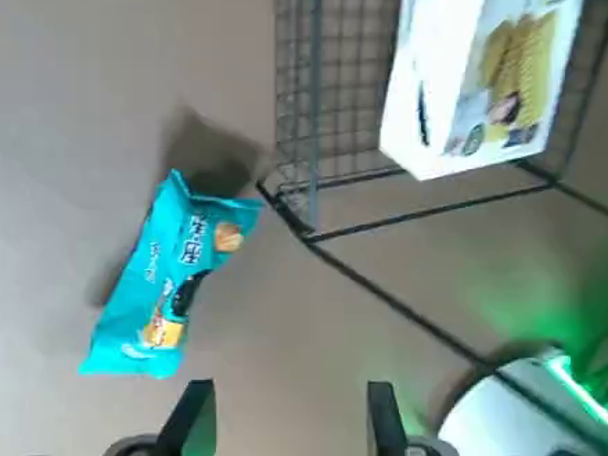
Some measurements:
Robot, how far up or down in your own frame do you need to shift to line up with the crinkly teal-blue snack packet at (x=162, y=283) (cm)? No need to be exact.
1 centimetre up
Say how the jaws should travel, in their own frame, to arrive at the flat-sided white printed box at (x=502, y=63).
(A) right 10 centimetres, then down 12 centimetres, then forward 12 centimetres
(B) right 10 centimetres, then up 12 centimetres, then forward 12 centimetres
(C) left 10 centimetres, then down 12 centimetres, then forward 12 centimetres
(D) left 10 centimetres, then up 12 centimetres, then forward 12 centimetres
B
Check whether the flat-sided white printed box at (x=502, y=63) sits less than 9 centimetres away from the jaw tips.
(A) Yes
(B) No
B
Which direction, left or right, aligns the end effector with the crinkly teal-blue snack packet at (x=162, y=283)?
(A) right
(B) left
B
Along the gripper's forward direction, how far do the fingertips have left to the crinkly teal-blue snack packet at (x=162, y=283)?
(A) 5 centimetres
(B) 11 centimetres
B
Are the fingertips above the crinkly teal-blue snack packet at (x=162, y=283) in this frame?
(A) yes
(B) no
B
